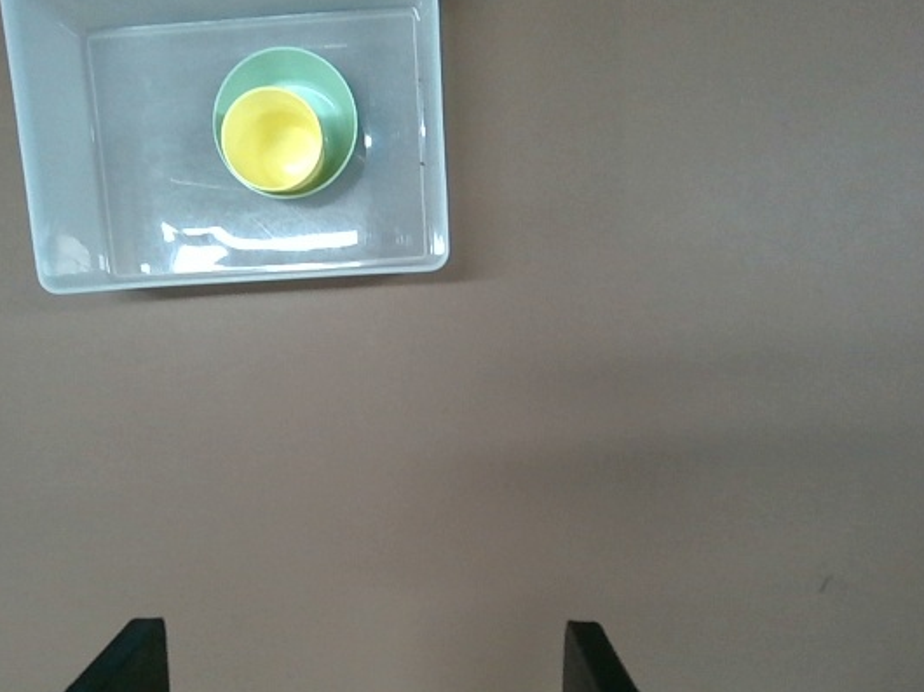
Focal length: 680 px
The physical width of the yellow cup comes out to 7.9 cm.
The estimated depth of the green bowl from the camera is 56.8 cm.
